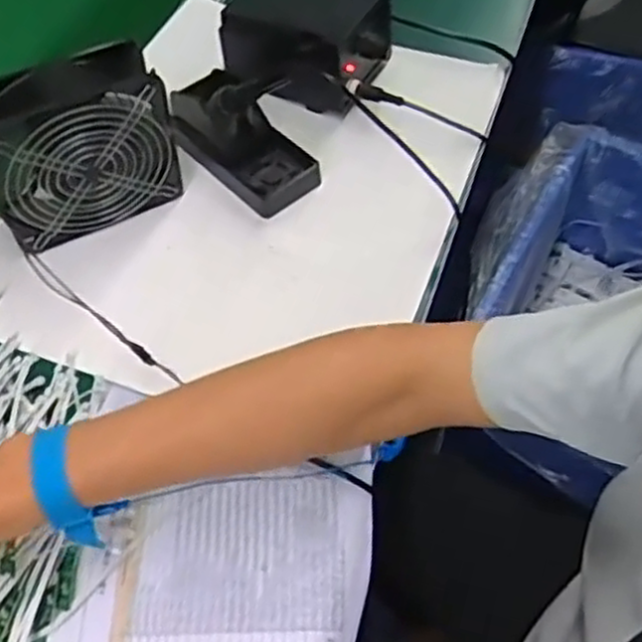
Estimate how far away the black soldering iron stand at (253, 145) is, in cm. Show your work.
Edges: (204, 76), (281, 211)
Physical span: about 14.6 cm
Span in the image = sqrt((281 - 204)^2 + (211 - 76)^2) = 155 px
Focal length: about 750 px
Depth = focal length * physical span / span in the image = 750 * 14.6 / 155 = 70.6 cm
